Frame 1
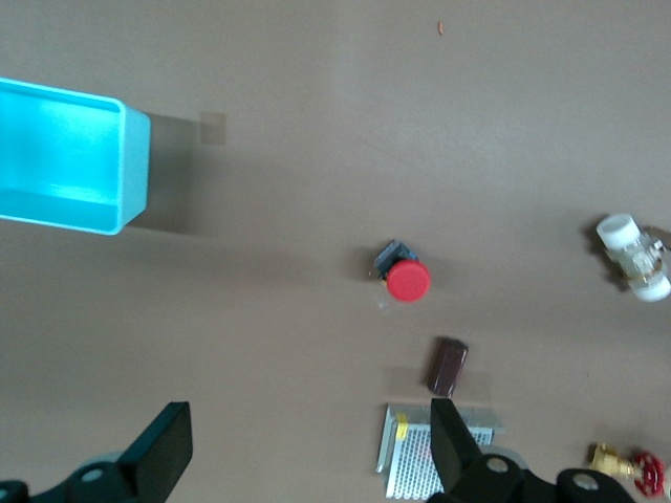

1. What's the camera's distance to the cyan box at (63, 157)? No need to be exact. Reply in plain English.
About 38 centimeters from the camera.
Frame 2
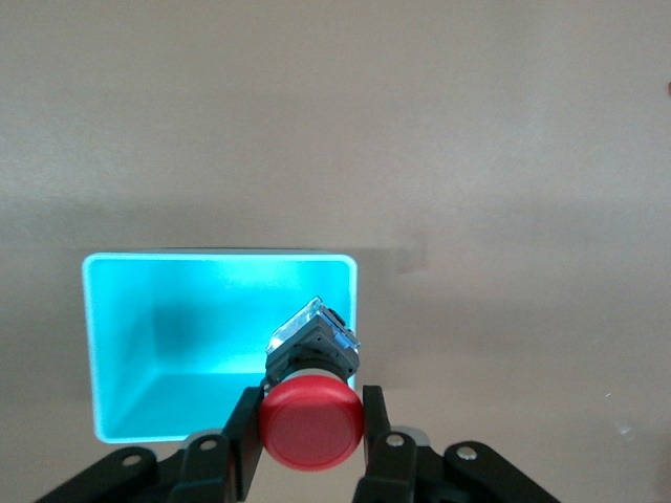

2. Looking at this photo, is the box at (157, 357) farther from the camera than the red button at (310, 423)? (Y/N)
Y
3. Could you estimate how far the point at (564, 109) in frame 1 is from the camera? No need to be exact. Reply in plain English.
I'd say 39 centimeters.
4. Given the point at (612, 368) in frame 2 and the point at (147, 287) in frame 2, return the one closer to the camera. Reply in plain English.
The nearer one is the point at (147, 287) in frame 2.
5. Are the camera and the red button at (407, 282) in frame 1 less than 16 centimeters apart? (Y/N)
N
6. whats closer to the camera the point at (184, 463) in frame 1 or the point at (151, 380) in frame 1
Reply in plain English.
That's the point at (184, 463) in frame 1.
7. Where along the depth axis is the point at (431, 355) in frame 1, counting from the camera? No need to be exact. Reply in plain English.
That's 46 centimeters.
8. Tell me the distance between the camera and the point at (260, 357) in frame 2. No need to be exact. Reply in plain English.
Somewhere near 30 centimeters.
